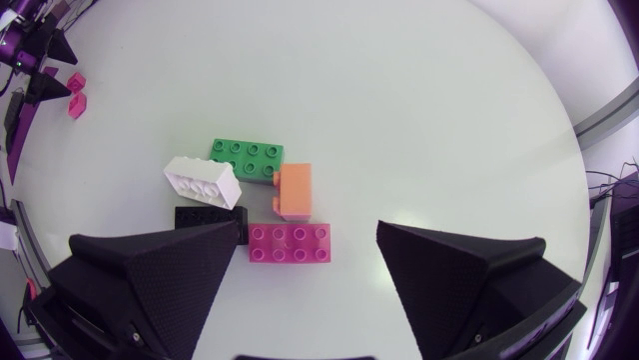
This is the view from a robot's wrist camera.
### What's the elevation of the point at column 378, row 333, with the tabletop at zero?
0.0 cm.

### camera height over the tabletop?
19.5 cm.

